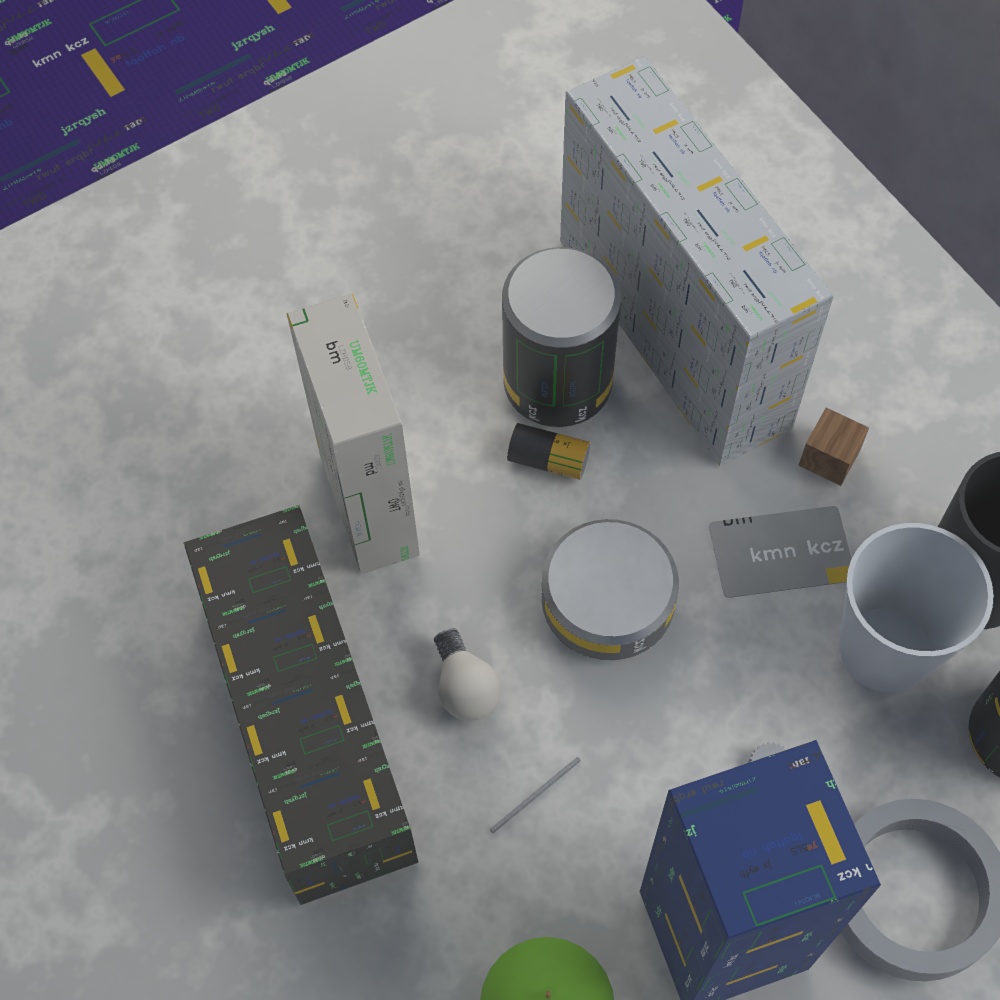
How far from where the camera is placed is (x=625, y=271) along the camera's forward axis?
3.496 feet

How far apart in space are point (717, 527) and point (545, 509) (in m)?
0.112

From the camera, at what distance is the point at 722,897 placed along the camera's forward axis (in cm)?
74.0

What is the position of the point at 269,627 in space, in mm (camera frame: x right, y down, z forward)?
(-135, 75, 949)

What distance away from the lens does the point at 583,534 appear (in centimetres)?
101.6

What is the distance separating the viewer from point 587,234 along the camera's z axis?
109.9 centimetres

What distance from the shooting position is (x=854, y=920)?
0.919 metres

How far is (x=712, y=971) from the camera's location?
0.806m

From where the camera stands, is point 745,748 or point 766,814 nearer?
point 766,814

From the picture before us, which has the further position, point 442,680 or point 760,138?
point 760,138

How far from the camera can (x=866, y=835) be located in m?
0.940

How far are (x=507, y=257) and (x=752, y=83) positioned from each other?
0.793ft

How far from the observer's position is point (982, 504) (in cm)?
101.4

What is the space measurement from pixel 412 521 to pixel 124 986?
0.319 metres

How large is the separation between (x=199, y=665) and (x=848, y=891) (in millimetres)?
451

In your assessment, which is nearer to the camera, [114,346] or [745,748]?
[745,748]

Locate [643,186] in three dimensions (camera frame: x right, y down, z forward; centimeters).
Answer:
(8.7, -18.9, 98.0)

